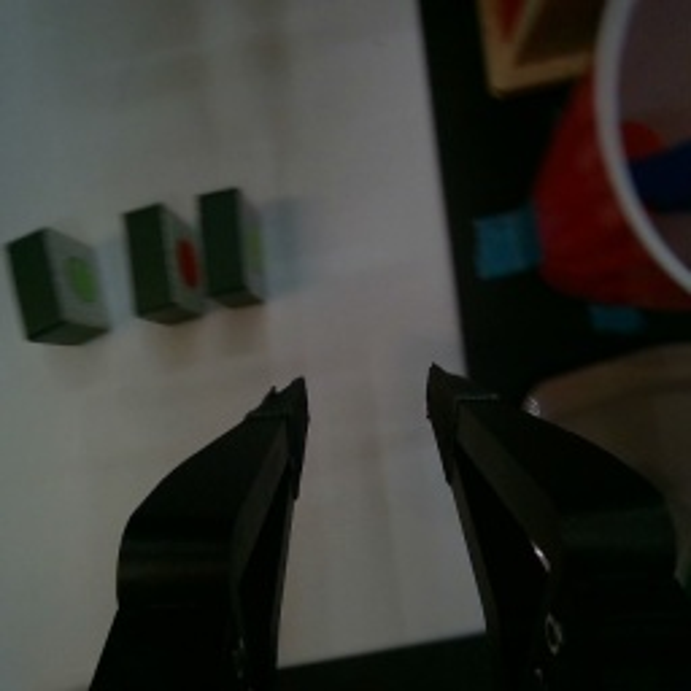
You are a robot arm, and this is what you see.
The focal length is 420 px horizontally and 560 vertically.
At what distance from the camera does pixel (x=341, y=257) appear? Estimated at 22.6 cm.
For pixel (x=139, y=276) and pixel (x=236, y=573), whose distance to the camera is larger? Pixel (x=139, y=276), by depth.
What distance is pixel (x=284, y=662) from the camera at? About 21.7 cm.
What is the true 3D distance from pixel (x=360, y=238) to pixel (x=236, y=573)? Close to 17.1 cm.
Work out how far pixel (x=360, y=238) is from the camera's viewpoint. Roughly 22.6 cm.
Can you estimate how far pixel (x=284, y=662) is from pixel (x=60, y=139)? Around 24.7 cm.
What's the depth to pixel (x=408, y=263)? Its depth is about 22.4 cm.
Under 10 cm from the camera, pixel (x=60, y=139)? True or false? false
